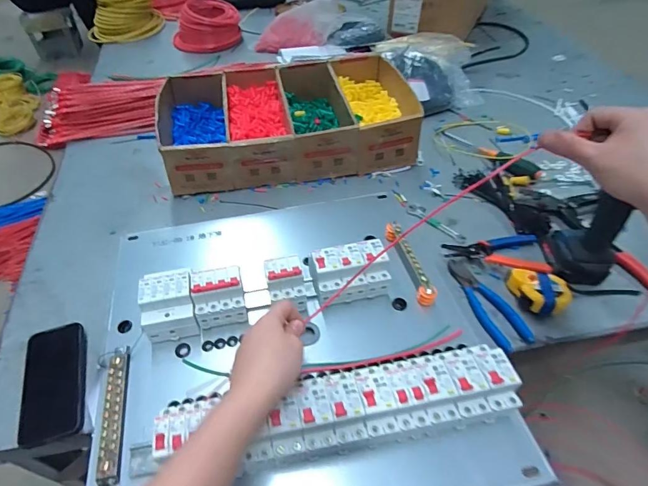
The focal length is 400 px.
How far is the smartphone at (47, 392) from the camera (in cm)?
56.2
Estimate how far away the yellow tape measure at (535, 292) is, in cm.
60.1
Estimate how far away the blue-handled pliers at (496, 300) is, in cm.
60.8
